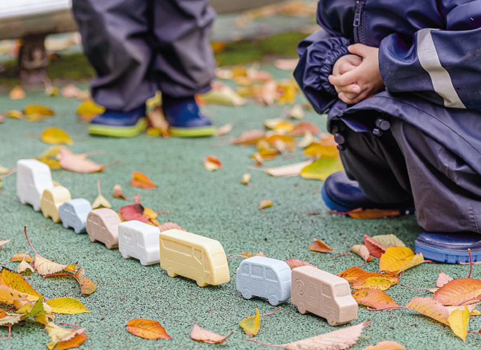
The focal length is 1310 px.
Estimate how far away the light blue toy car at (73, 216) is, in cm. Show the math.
Edges: (77, 198), (77, 234)
True size ≈ 5.8 cm
Size in pixels = 234 - 198 = 36 px
Distance from the camera = focal length × true size / size in pixels = 1310 × 5.8 / 36 = 211.1 cm
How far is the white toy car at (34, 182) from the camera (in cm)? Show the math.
Edges: (34, 159), (34, 210)
True size ≈ 8.7 cm
Size in pixels = 210 - 159 = 51 px
Distance from the camera = focal length × true size / size in pixels = 1310 × 8.7 / 51 = 223.5 cm
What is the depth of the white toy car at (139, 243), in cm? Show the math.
Edges: (141, 222), (141, 264)
True size ≈ 6.6 cm
Size in pixels = 264 - 222 = 42 px
Distance from the camera = focal length × true size / size in pixels = 1310 × 6.6 / 42 = 205.9 cm
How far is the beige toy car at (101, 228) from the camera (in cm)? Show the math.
Edges: (107, 208), (107, 248)
True size ≈ 6.4 cm
Size in pixels = 248 - 208 = 40 px
Distance from the camera = focal length × true size / size in pixels = 1310 × 6.4 / 40 = 209.6 cm
